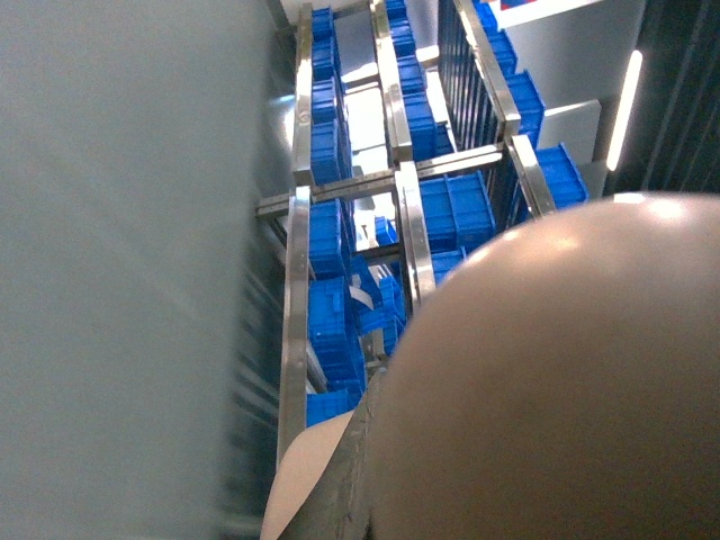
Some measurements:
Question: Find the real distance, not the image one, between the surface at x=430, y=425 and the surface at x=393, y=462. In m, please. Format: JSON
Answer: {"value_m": 0.009}

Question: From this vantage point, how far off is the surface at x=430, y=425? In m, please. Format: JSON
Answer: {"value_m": 0.060}

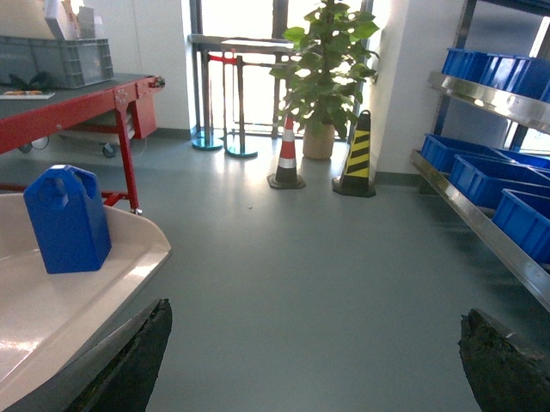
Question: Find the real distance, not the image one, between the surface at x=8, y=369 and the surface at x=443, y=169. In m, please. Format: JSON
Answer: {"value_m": 2.335}

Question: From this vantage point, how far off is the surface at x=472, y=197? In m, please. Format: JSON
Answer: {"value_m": 1.825}

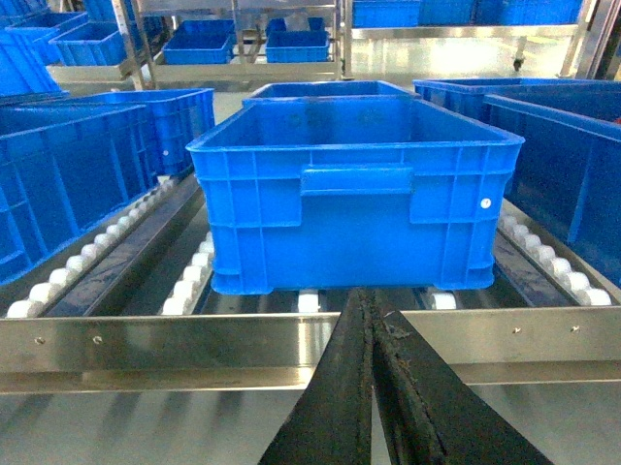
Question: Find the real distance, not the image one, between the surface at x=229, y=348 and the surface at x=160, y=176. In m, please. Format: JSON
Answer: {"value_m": 0.614}

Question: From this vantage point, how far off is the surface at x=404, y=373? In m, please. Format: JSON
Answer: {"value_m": 0.070}

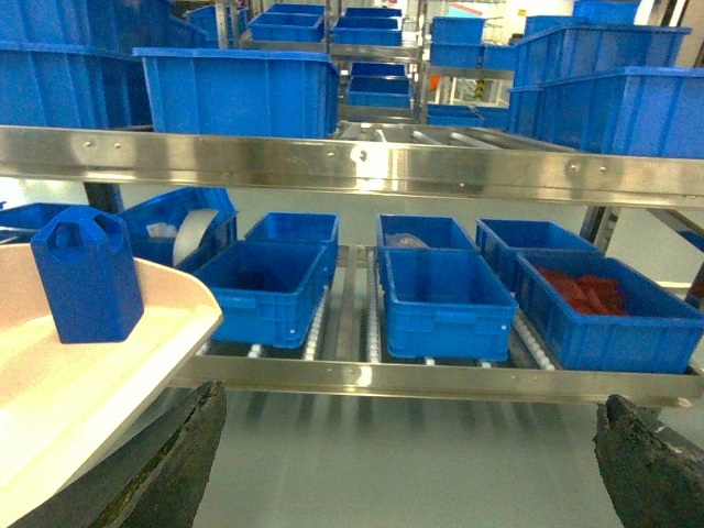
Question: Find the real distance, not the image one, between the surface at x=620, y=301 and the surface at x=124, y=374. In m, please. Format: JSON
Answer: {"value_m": 1.413}

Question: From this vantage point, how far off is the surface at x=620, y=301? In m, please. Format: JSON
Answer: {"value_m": 1.336}

